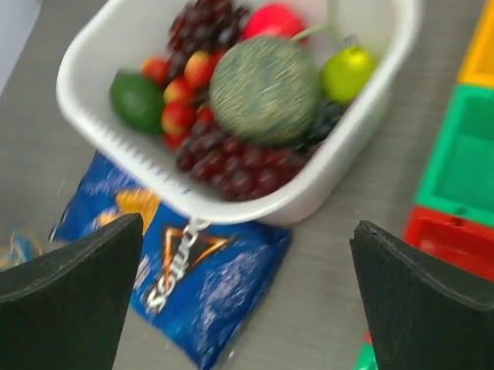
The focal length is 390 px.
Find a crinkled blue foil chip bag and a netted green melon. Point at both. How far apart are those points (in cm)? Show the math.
Crinkled blue foil chip bag: pixel (204, 277), depth ≈ 40.8 cm
Netted green melon: pixel (265, 87), depth ≈ 36.6 cm
Gap in the image plane ≈ 20.2 cm
Depth gap = 40.8 - 36.6 = 4.2 cm
Distance = √(gap in the image plane² + depth gap²) = √(20.2² + 4.2²) = 20.6 cm
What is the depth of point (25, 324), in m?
0.074
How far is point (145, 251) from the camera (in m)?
0.462
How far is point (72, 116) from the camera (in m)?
0.402
